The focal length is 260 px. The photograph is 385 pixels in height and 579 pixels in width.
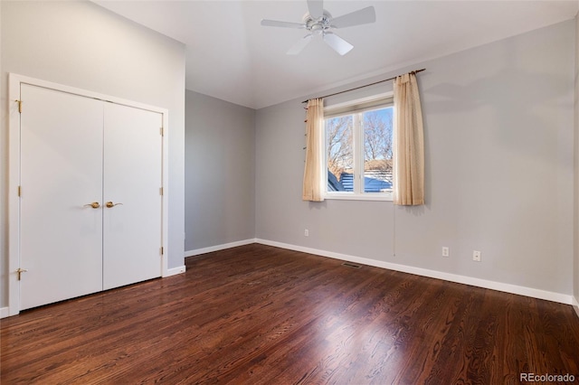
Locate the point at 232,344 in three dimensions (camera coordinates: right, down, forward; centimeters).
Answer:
(-41, 111, 186)

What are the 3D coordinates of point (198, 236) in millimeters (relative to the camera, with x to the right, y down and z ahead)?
(-1614, 779, 4559)

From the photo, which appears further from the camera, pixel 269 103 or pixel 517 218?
pixel 269 103

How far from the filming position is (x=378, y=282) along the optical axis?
10.4 feet

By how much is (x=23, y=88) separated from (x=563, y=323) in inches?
203

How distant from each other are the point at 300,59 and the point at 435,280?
3528 millimetres

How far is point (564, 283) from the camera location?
2602mm

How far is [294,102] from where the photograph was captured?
4.90 metres

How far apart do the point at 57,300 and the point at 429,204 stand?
4.32 m

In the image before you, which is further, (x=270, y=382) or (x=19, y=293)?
(x=19, y=293)

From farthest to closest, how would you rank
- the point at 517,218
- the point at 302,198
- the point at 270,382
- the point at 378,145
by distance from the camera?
the point at 302,198 → the point at 378,145 → the point at 517,218 → the point at 270,382

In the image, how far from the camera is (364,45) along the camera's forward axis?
3297mm

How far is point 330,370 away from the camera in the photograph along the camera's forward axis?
161 cm

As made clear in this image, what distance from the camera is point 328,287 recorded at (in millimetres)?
3004

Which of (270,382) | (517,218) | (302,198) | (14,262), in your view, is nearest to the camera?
(270,382)

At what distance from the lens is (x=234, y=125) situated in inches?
203

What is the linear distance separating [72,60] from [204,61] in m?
1.62

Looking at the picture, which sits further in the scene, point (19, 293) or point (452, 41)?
point (452, 41)

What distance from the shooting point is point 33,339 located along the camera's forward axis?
6.30ft

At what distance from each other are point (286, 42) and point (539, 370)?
13.0 ft

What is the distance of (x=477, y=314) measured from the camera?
2350 millimetres

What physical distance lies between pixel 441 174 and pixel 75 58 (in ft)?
14.2

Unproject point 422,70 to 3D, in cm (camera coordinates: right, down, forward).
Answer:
(175, -161, 337)
